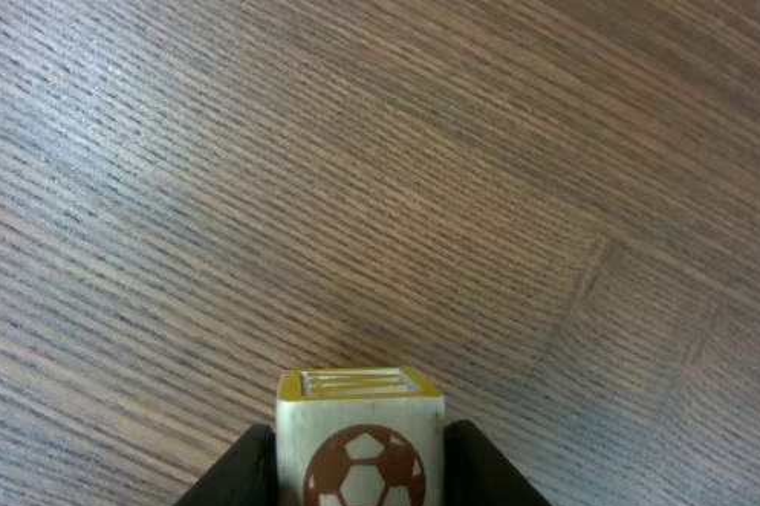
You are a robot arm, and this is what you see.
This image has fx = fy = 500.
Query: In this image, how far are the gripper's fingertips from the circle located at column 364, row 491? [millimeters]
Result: around 20 millimeters
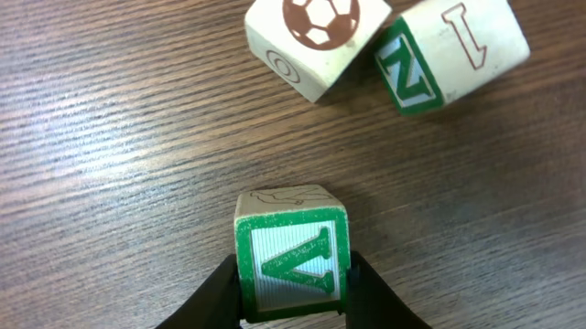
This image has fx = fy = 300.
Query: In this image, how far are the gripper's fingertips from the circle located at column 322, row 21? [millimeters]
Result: around 75 millimeters
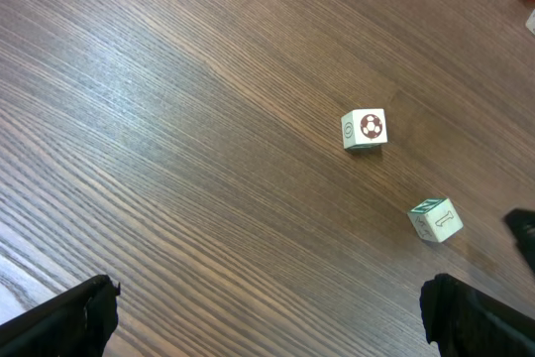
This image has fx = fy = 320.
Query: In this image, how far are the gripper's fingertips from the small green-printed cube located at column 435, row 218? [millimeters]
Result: around 239 millimeters
